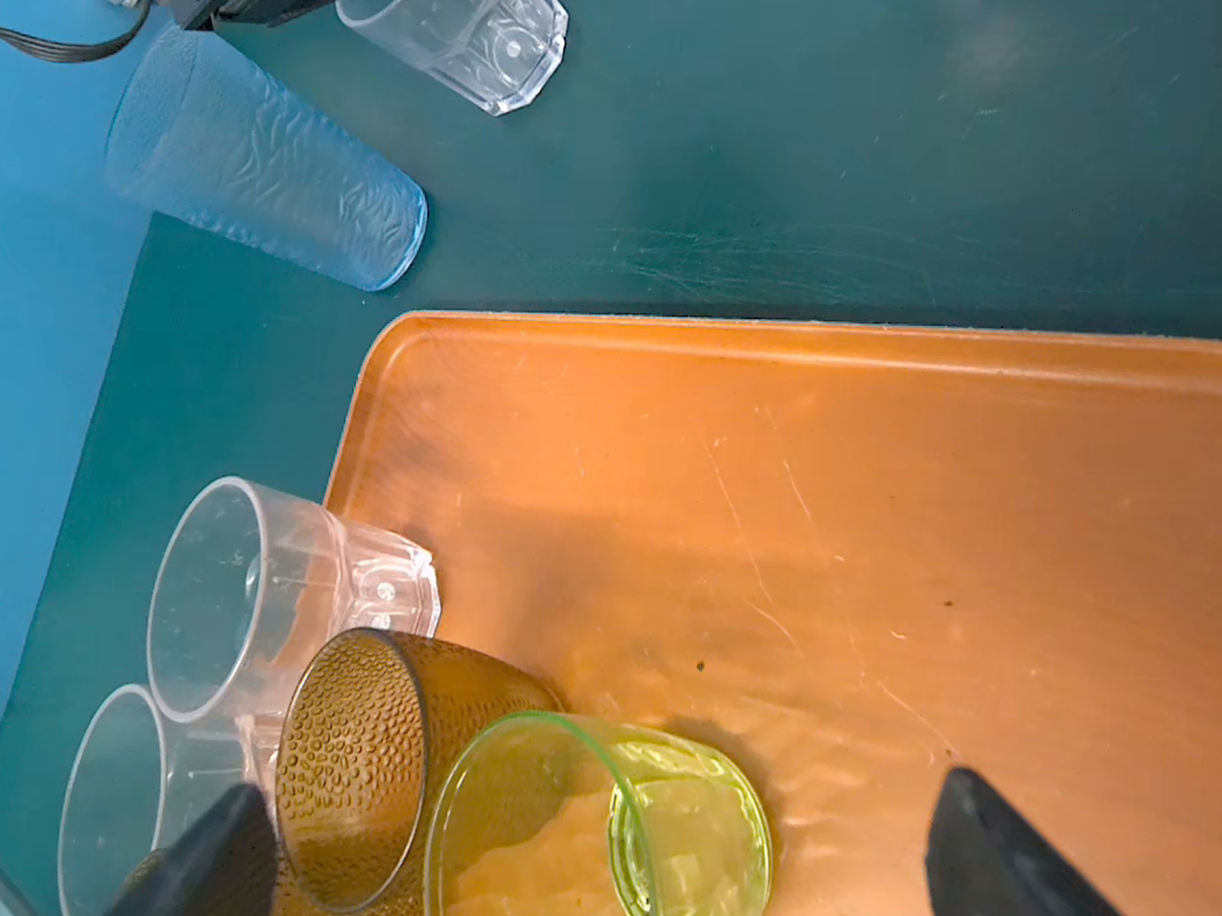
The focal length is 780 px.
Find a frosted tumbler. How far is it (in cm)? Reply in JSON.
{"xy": [224, 150], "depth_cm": 34.3}
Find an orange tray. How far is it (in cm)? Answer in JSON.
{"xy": [879, 555], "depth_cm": 23.4}
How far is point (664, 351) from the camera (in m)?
0.304
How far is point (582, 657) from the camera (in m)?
0.289
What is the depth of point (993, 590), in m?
0.213
